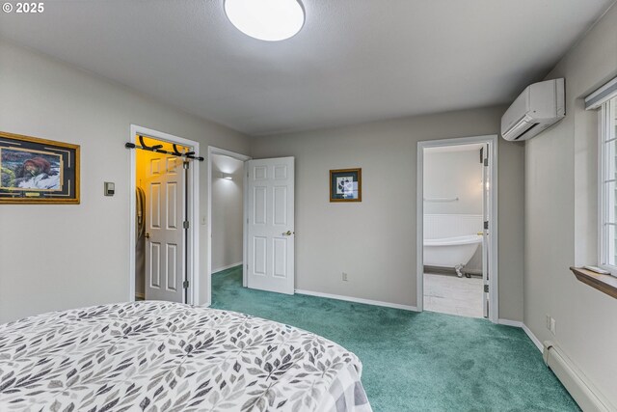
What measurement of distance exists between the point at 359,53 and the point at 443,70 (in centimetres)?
78

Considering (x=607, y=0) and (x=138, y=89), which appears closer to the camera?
(x=607, y=0)

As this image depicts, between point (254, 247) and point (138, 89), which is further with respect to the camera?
point (254, 247)

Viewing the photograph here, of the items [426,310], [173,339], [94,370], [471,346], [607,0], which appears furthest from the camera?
[426,310]

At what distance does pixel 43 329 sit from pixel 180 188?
7.51 ft

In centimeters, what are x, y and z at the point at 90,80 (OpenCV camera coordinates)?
(-184, -105, 224)

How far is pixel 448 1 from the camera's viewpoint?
1452mm

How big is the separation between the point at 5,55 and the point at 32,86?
0.66 feet

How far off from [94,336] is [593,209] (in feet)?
9.62

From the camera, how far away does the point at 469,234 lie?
17.8ft

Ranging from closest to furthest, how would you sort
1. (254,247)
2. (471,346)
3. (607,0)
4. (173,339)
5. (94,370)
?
(94,370), (173,339), (607,0), (471,346), (254,247)

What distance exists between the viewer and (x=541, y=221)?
7.80ft

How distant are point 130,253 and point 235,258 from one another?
3.31 m

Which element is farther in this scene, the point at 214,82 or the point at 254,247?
the point at 254,247

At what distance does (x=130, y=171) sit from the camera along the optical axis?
2.54 metres

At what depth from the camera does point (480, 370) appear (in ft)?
6.79

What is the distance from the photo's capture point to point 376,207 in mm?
3518

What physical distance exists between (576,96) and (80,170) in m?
3.75

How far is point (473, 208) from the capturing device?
17.8 ft

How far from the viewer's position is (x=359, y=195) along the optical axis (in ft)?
11.8

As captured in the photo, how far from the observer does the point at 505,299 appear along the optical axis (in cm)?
288

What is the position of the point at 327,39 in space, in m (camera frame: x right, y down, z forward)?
(0.13, -1.12, 1.79)

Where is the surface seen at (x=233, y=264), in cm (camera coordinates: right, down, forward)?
(-160, 126, 569)
